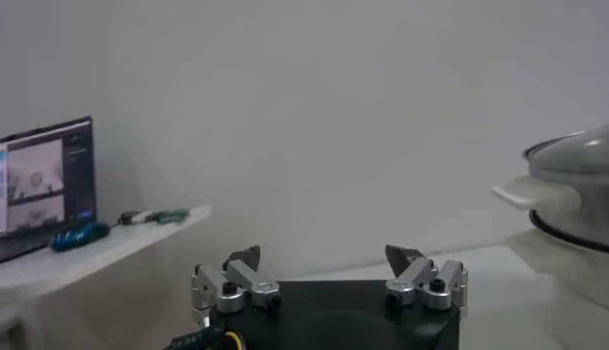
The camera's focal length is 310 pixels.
Query: Depth to the point at (160, 22), please. Tell me briefly.
Result: I'd say 70.6 centimeters.
Query: The point at (227, 254) — depth? Tell me briefly.
Result: It's about 74.4 centimeters away.
Query: In this picture, how far from the camera is the point at (335, 167)? Tell me briefly.
Result: Roughly 67.7 centimeters from the viewpoint.
Query: Please report the distance between the lens and the point at (125, 23). Tell me briefly.
Result: Depth: 72.1 centimeters.
Query: Is the point at (595, 302) set back farther from the camera than the point at (446, 36)?
Result: no
